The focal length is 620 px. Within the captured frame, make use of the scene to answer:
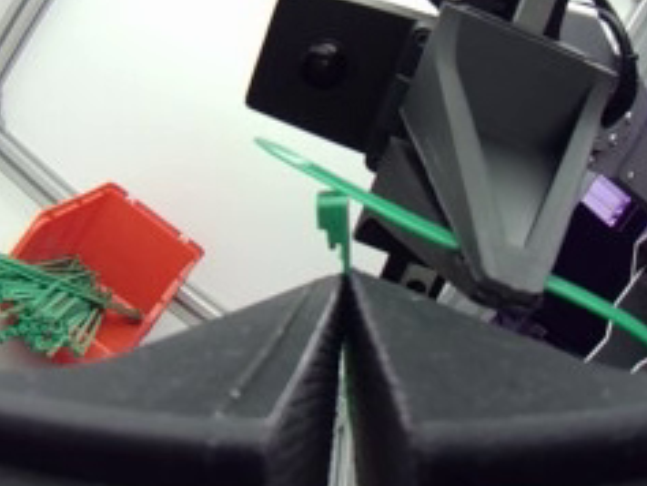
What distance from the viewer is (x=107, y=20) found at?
77.5cm

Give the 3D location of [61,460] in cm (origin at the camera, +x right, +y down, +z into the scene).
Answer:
(-2.1, 1.9, 4.6)

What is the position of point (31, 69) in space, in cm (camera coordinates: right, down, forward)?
(-42.5, -23.3, 79.9)

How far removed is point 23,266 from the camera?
0.506m

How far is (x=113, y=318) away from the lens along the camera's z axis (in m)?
0.695

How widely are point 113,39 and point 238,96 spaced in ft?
0.646

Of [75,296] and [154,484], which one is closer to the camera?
[154,484]

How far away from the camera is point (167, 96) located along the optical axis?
2.606 feet

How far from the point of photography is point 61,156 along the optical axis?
0.824m

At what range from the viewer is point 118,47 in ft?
2.570

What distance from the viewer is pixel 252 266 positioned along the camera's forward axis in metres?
0.837

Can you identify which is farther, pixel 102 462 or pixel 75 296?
pixel 75 296

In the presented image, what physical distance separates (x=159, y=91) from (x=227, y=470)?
2.649 ft

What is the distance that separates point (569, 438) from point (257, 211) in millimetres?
785

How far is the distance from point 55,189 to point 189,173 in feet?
0.632

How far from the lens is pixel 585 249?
5.900ft

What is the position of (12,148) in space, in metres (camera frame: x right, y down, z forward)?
(-0.442, -0.117, 0.794)

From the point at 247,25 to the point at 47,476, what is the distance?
78.3cm

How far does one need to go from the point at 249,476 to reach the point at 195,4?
2.649 ft

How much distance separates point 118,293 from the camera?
725mm
